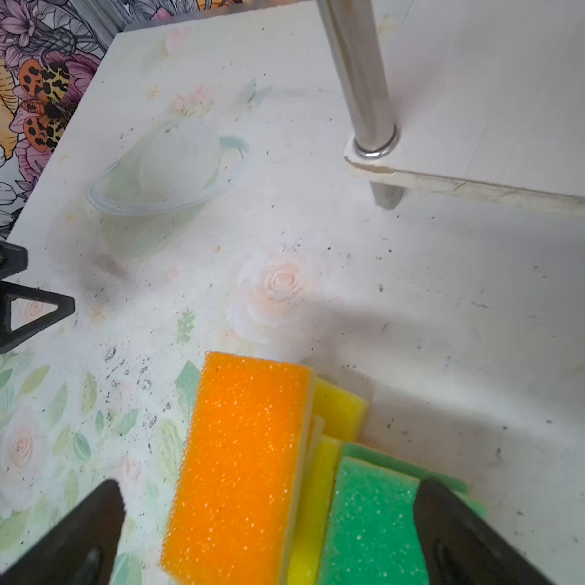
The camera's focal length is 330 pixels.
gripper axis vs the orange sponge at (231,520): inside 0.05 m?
no
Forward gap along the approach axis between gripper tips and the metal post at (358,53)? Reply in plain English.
To be level with the metal post at (358,53), the gripper must still advance 13.7 cm.
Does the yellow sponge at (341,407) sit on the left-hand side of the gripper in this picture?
no
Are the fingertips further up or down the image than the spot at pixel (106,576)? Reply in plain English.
The fingertips are further up in the image.
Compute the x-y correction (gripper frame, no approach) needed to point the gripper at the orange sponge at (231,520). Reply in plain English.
Aligning the claw with the orange sponge at (231,520) in the gripper frame takes 2.1 cm to the left and 8.4 cm down.
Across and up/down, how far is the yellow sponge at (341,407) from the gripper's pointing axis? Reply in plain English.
To center the yellow sponge at (341,407) on the tool axis, the gripper moves 4.8 cm to the right and 7.2 cm down.
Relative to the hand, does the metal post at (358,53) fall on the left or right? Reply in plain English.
With the gripper as reference, the metal post at (358,53) sits to the right.
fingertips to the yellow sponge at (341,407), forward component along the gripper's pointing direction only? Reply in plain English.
The approach-axis offset between the TCP and the yellow sponge at (341,407) is 11.2 cm.
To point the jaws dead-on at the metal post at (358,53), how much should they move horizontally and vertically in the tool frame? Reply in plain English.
To center the metal post at (358,53) on the tool axis, the gripper moves 4.2 cm to the right and 12.0 cm up.
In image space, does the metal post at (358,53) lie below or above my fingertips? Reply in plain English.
The metal post at (358,53) appears above the fingertips in the image.
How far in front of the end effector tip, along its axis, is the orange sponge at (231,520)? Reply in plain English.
The approach depth from the fingertips to the orange sponge at (231,520) is about 4.5 cm.
